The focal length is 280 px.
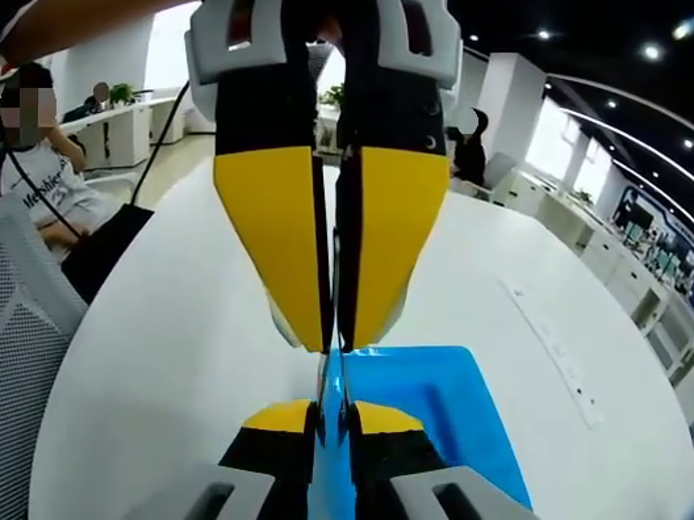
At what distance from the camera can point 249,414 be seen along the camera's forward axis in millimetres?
173

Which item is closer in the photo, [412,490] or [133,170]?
[412,490]

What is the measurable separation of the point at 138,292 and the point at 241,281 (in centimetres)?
11.9

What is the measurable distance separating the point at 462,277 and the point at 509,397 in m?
0.205

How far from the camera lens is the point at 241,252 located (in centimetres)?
33.1

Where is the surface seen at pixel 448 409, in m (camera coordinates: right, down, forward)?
(0.089, 0.126, 0.203)

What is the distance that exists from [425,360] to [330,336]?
0.536 feet

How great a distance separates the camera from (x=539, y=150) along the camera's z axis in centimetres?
370.9

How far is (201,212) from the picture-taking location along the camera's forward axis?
0.395 m

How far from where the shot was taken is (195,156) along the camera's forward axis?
287.9cm

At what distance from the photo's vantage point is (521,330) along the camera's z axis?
329mm

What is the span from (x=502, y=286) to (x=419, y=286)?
0.176 meters

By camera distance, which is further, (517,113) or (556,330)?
(517,113)

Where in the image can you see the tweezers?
(331, 380)

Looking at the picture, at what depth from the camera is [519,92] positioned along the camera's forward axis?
304.9cm

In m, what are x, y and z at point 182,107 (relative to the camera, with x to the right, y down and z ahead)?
(-2.445, -2.374, 3.196)

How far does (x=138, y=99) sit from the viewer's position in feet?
8.470

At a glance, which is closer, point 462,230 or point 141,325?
point 141,325
